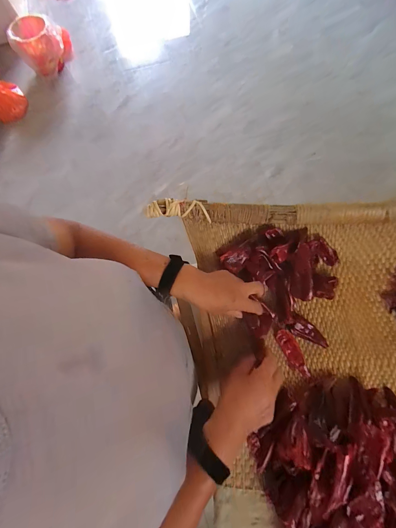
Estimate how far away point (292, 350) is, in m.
0.446
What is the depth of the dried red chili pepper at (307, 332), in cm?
46.4
